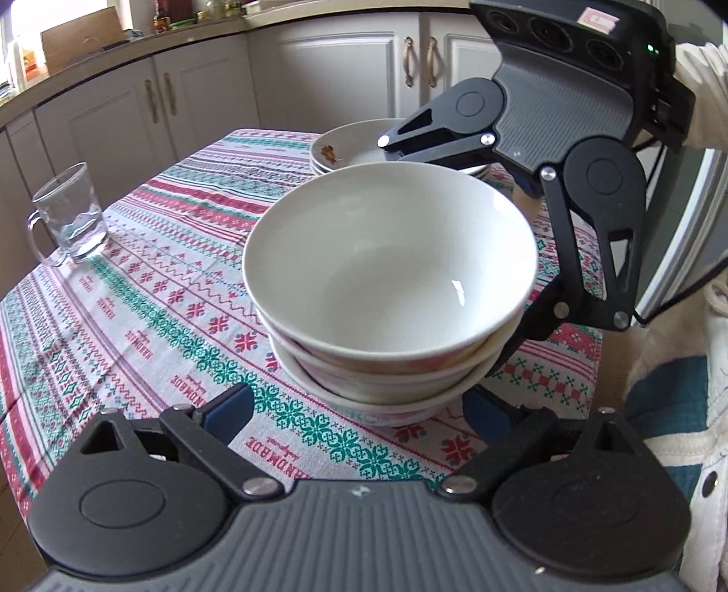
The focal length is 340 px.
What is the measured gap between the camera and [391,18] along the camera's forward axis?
0.635m

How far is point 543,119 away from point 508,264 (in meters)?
0.086

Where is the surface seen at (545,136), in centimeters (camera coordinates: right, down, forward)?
(9.1, -8.3, 13.4)

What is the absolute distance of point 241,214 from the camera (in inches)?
12.62

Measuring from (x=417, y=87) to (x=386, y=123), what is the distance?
53.9 centimetres

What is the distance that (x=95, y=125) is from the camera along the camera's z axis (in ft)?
1.956

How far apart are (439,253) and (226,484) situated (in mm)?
131

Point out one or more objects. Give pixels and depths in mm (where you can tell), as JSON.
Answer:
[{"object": "glass mug", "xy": [68, 219]}, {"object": "patterned tablecloth", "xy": [150, 292], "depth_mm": 250}]

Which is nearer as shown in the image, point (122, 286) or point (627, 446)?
point (627, 446)

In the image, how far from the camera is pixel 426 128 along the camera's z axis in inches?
7.05

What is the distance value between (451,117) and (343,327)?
0.436 ft

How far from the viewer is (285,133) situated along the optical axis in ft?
1.626

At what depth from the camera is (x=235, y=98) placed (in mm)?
962

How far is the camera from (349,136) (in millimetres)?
361

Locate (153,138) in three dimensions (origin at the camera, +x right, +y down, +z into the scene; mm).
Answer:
(-618, -499, 782)

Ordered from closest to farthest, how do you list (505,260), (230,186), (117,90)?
(505,260), (230,186), (117,90)

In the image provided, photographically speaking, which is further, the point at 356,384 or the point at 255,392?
the point at 255,392

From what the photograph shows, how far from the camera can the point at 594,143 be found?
116 millimetres
